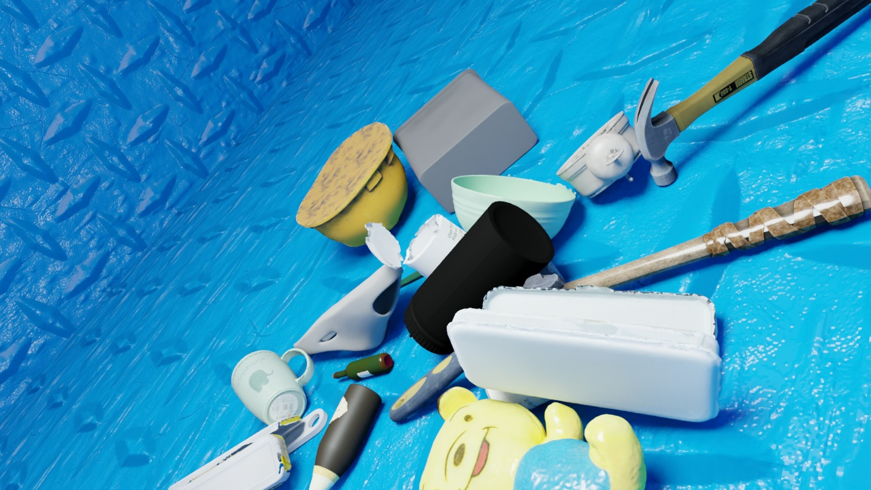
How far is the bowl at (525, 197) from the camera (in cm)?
76.6
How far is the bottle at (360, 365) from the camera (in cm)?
83.4
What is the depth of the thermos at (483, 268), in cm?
70.3
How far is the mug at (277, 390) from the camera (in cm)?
89.4
